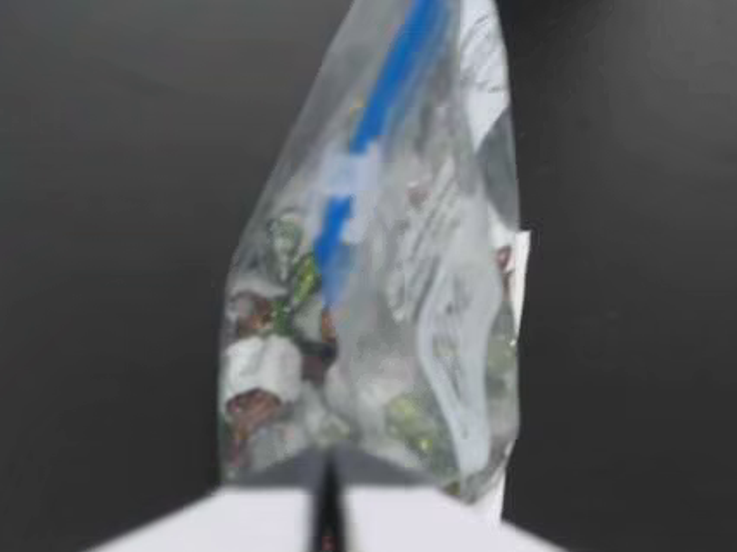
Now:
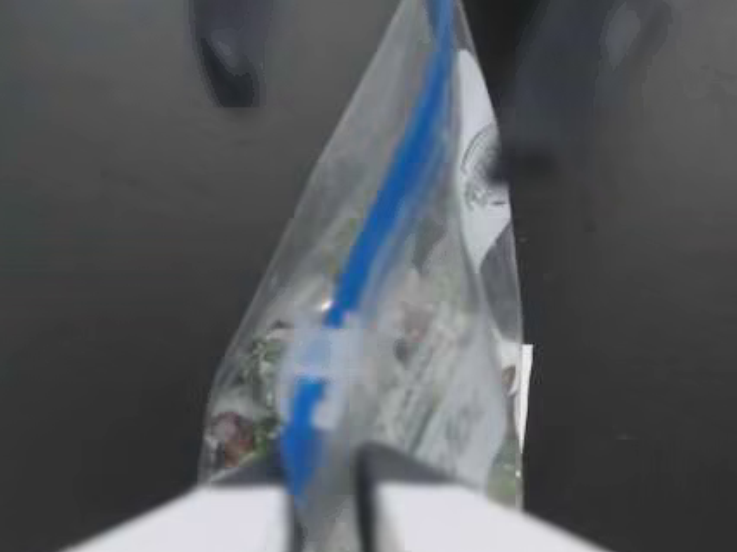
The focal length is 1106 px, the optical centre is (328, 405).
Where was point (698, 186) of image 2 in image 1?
[690, 85]
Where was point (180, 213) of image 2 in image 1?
[198, 110]
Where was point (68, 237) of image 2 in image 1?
[93, 132]
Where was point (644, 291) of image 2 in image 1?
[636, 183]
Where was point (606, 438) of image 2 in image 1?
[597, 317]
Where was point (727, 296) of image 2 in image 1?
[714, 188]
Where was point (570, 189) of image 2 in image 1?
[567, 88]
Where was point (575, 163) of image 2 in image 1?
[573, 64]
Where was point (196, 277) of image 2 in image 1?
[214, 169]
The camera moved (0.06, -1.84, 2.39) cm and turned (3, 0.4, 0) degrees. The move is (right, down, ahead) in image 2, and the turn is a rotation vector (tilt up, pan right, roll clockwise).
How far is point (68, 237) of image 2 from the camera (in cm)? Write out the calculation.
Same point in image 1: (93, 132)
Lens distortion: small
Without the rotation = (93, 132) rotated by (-3, -0.4, 0) degrees = (88, 192)
Disparity in y = 192 - 237 = -45 px
Pixels from centre = 192 - 405 = -213 px
Depth = (focal length · move down - pixels from centre · move ahead) / disparity = (1106 · (-1.84) - (-213) · 2.39) / (-45) = (-2035.04 - (-509.07)) / (-45) = -1525.97 / (-45) = 33.9 cm
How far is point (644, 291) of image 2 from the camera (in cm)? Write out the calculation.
Same point in image 1: (636, 183)
Lens distortion: small
Without the rotation = (636, 183) rotated by (-3, -0.4, 0) degrees = (625, 243)
Disparity in y = 243 - 291 = -48 px
Pixels from centre = 243 - 405 = -162 px
Depth = (focal length · move down - pixels from centre · move ahead) / disparity = (1106 · (-1.84) - (-162) · 2.39) / (-48) = (-2035.04 - (-387.18)) / (-48) = -1647.86 / (-48) = 34.3 cm
